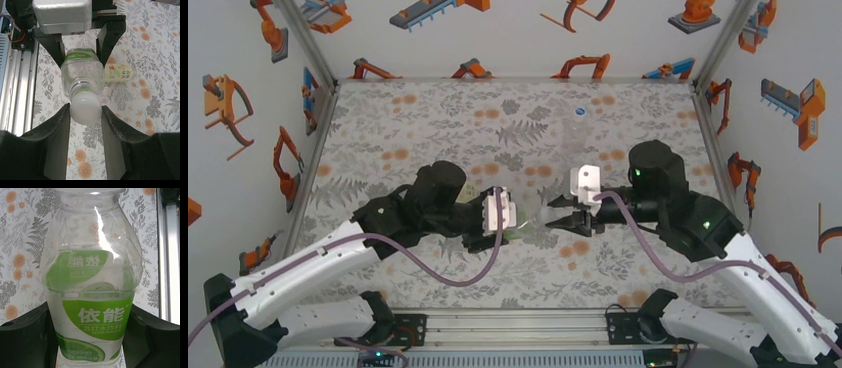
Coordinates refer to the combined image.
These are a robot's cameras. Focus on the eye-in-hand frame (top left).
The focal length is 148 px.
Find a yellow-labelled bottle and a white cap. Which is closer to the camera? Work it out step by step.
Yellow-labelled bottle: pixel (118, 72), depth: about 47.1 cm
White cap: pixel (85, 112), depth: about 14.1 cm
Depths: 14.1 < 47.1
Closer to the camera: white cap
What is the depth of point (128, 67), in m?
0.488
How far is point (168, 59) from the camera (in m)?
0.613
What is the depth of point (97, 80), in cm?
18.6
